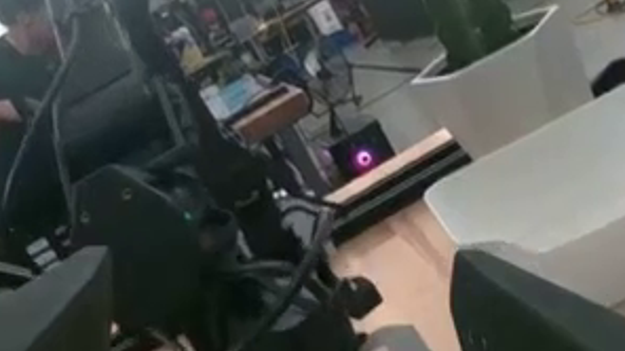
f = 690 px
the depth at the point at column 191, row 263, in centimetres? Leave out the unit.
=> 32.7
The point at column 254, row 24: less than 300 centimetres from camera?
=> no
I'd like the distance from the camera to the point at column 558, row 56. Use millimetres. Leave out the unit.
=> 624
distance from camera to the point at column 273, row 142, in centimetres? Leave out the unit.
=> 215.6
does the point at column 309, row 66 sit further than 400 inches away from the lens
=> no
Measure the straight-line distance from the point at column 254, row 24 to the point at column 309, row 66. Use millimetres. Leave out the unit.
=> 495
